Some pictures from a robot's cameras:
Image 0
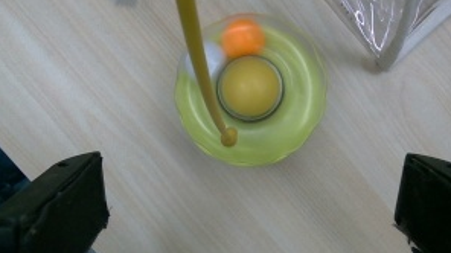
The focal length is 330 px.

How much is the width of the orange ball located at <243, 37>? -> The physical width of the orange ball located at <243, 37> comes out to 2.3cm.
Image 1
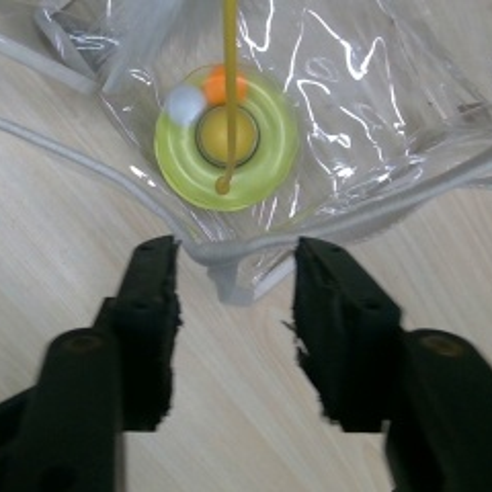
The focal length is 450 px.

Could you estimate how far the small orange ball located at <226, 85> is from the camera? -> The camera depth at the small orange ball located at <226, 85> is 26.3cm.
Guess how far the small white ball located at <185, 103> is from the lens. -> From the viewpoint of this photo, the small white ball located at <185, 103> is 26.7cm away.
